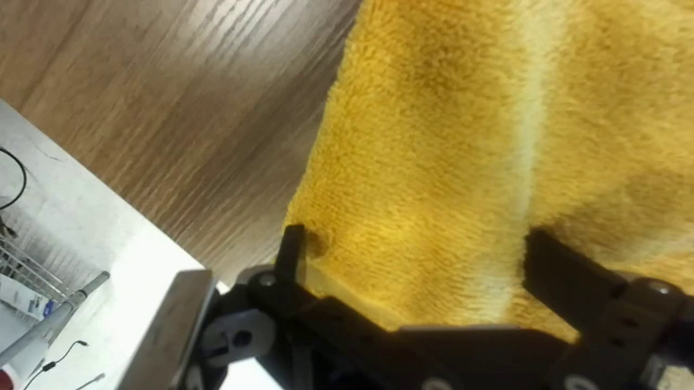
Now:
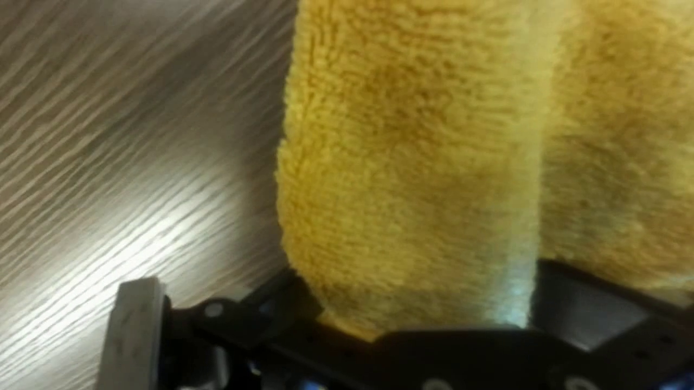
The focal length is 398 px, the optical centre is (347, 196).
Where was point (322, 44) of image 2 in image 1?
moved
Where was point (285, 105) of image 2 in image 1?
moved
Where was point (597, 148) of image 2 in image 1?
moved
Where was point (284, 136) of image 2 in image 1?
moved
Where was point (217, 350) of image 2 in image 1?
on the gripper
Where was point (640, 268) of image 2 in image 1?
out of view
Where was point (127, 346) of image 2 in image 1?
on the gripper
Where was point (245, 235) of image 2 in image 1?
out of view
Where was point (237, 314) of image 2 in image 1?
on the gripper
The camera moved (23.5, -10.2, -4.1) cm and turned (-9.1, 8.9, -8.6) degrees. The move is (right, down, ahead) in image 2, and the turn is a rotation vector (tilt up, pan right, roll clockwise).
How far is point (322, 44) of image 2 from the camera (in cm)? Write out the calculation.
Match in image 1: it moved, so can't triangulate
Depth by eye ≈ 10.4 cm
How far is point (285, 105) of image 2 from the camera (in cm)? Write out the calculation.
Match in image 1: it moved, so can't triangulate
Depth by eye ≈ 11.4 cm
